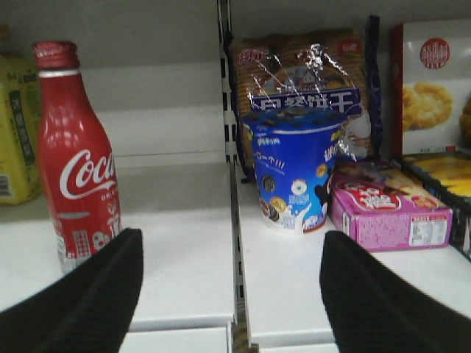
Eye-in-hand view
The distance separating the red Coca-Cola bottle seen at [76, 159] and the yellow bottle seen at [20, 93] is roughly 0.292 m.
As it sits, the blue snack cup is 0.109 m tall.
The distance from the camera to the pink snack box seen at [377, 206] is 0.322 m.
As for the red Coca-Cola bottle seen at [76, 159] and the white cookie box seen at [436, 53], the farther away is the white cookie box.
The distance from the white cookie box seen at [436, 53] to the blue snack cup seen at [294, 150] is 0.280 m.
